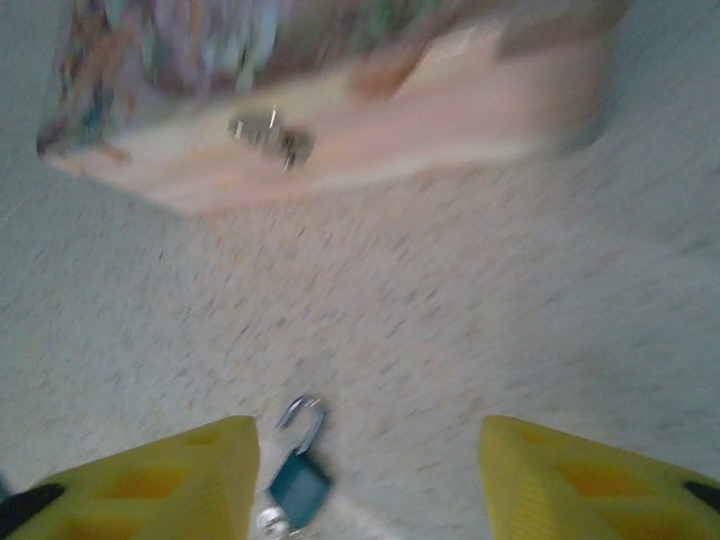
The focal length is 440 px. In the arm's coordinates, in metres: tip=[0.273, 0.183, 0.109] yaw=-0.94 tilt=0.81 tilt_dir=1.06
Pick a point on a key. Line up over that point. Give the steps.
Key: pixel (268, 523)
Spot straight below the gripper: (465, 414)
Gap right in the image ~ -0.099 m
Gap up in the image ~ -0.052 m
Image right, in the arm's axes = (cos(yaw), sin(yaw)) = (cos(-0.94), sin(-0.94)) = (0.590, -0.808)
Image up, in the arm's axes = (-sin(yaw), cos(yaw)) = (0.808, 0.590)
Move = gap right * image right + gap up * image up = -0.099 * (0.590, -0.808) + (-0.052) * (0.808, 0.590) = (-0.100, 0.049) m
New position = tip + move = (0.273, 0.183) + (-0.100, 0.049) = (0.173, 0.232) m
Length of the move = sqrt((-0.100)**2 + 0.049**2) = 0.111 m
Lined up to begin with (within 0.02 m)? 0.111 >= 0.02, so no
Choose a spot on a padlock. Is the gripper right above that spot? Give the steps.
Padlock: pixel (298, 480)
Spot straight below the gripper: (465, 414)
Gap right in the image ~ -0.076 m
Gap up in the image ~ -0.030 m
Image right, in the arm's axes = (cos(yaw), sin(yaw)) = (cos(-0.94), sin(-0.94)) = (0.590, -0.808)
Image up, in the arm's axes = (-sin(yaw), cos(yaw)) = (0.808, 0.590)
Move = gap right * image right + gap up * image up = -0.076 * (0.590, -0.808) + (-0.030) * (0.808, 0.590) = (-0.069, 0.044) m
New position = tip + move = (0.273, 0.183) + (-0.069, 0.044) = (0.204, 0.227) m
Length of the move = sqrt((-0.069)**2 + 0.044**2) = 0.082 m
Lined up (within 0.02 m)? 0.082 >= 0.02, so no
